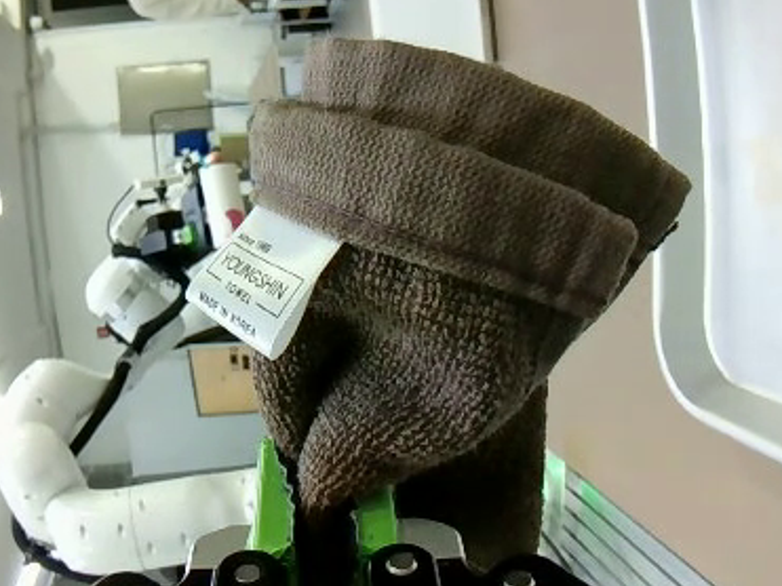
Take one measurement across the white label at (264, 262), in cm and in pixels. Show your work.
Real size ≈ 2.1 cm
Edge pixels: (228, 330), (288, 218)
Apparent size = √((288 − 228)² + (330 − 218)²) = 127 px
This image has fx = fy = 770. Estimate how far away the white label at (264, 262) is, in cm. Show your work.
Distance = focal length × real size ÷ apparent size = 770 × 2.1 ÷ 127 = 12.7 cm
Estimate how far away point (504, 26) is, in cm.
61.8
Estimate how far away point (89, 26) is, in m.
5.671
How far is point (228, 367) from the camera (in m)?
3.362
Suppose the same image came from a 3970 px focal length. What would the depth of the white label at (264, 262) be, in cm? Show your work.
Distance = focal length × real size ÷ apparent size = 3970 × 2.1 ÷ 127 = 65.6 cm
